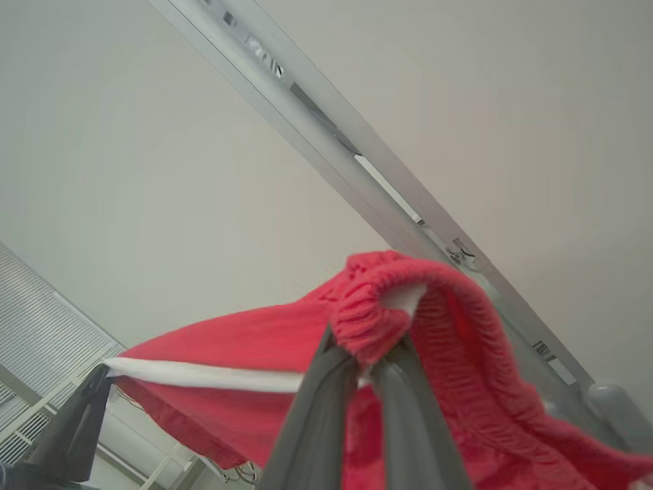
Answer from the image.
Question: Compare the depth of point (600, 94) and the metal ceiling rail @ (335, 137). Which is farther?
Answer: The metal ceiling rail @ (335, 137)

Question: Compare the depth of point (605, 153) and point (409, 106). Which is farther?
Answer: Point (409, 106)

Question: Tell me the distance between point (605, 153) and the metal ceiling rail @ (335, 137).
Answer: Approximately 8.8 inches

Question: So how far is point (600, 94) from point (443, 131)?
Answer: Approximately 4.3 inches

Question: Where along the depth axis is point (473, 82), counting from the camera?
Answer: Approximately 9.3 inches

